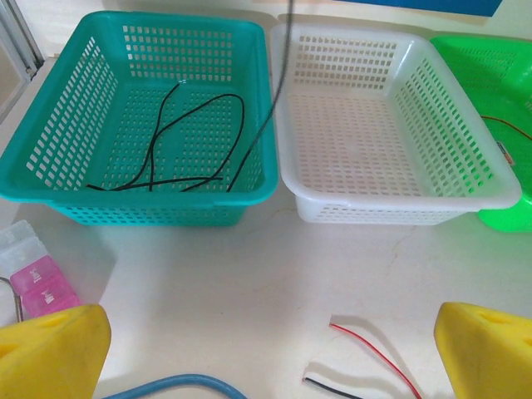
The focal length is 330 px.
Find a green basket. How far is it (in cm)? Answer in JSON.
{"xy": [492, 68], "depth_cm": 59.2}
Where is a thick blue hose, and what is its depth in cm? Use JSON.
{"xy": [193, 380], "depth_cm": 30.3}
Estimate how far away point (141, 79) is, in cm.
54.3
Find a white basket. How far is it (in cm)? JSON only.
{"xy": [386, 145], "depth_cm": 51.5}
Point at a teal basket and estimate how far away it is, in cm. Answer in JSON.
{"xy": [84, 133], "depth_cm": 42.1}
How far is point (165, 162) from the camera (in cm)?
45.2
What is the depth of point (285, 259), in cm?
38.8
